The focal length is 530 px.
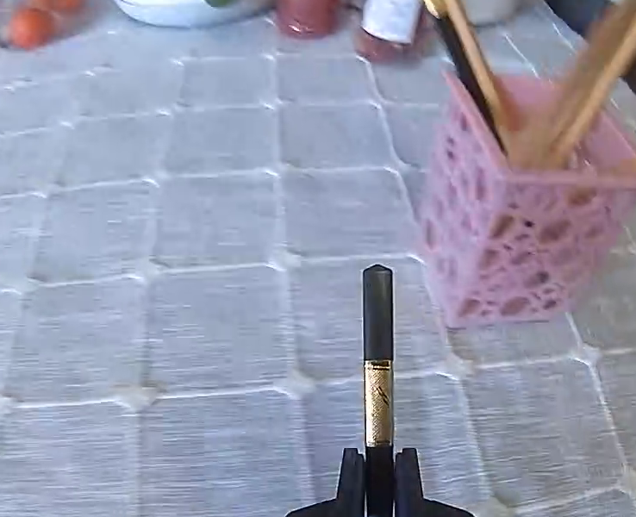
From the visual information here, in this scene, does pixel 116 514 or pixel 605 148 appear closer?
pixel 116 514

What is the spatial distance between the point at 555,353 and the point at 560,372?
0.011 m

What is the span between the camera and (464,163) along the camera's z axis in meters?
0.216

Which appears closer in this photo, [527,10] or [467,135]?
[467,135]

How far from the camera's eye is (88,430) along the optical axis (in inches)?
8.33

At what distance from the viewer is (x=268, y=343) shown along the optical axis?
0.245 meters

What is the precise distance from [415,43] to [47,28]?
33.8cm

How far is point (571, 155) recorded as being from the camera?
8.87 inches

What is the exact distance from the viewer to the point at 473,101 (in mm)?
222

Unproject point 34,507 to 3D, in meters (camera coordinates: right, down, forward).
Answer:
(-0.126, 0.100, 0.186)

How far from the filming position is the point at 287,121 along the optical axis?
0.354 meters

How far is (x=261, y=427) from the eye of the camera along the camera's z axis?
0.217 meters

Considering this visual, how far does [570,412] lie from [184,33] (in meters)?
0.421

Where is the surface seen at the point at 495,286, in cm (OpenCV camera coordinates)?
(8.0, 1.2, 23.1)

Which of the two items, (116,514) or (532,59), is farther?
(532,59)

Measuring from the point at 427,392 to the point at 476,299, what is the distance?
49 mm

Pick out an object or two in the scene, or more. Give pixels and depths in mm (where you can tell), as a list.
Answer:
- black chopstick [376, 359]
- quilted tablecloth [107, 331]: 245 mm
- pink lattice holder [514, 239]: 206 mm

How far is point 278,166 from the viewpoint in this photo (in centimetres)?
32.4
